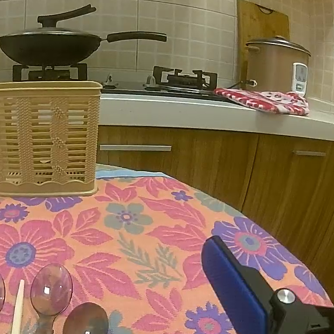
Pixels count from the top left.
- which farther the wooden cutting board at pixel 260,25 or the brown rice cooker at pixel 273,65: The wooden cutting board
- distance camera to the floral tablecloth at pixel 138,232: 11.5 in
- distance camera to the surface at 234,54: 44.5 in
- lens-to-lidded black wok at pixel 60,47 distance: 23.5 in
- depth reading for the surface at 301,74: 33.8 in
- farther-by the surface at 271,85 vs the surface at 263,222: 7.1 in
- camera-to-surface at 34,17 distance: 32.7 in
